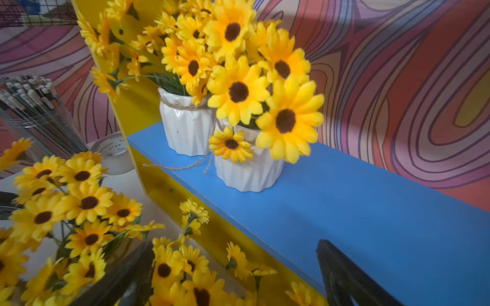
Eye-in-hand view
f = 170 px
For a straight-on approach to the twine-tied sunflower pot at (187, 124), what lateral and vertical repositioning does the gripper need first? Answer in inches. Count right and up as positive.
-2.6, 0.8
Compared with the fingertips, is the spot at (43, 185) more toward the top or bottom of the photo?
top
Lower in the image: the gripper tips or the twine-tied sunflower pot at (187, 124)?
the gripper tips
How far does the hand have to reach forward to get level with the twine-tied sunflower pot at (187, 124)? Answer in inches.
5.9
